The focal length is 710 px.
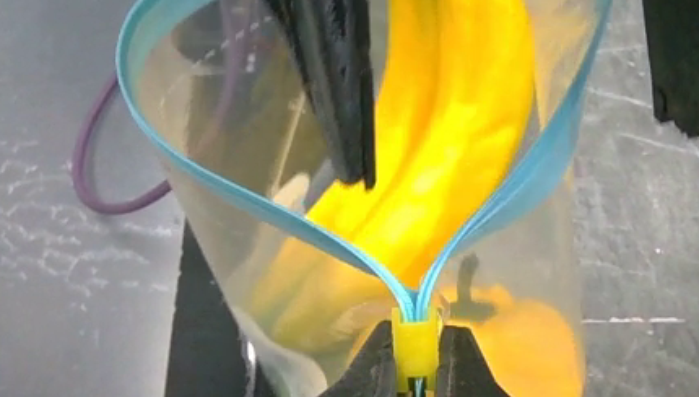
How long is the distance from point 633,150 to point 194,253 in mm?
317

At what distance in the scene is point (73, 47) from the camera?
576 mm

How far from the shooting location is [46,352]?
478 mm

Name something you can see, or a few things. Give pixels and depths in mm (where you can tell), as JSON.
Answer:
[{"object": "yellow slider", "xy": [416, 345], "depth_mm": 123}, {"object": "teal-blue zipper", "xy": [537, 178]}]

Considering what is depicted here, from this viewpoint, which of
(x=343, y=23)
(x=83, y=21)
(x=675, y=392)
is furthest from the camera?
(x=83, y=21)

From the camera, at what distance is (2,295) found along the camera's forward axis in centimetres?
49.9

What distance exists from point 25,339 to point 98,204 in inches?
3.89

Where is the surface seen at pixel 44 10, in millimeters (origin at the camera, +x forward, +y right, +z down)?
(594, -230, -143)

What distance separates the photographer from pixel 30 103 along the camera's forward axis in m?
0.559

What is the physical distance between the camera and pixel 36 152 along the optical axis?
0.542 m

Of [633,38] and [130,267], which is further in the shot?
[633,38]

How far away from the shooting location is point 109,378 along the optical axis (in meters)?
0.465

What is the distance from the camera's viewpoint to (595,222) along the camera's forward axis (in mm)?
474

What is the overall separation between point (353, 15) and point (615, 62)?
1.534 ft

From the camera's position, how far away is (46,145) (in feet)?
1.782

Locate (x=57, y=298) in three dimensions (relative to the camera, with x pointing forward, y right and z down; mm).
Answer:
(493, -190, 67)

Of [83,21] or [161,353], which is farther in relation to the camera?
[83,21]

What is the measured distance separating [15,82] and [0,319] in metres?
0.183
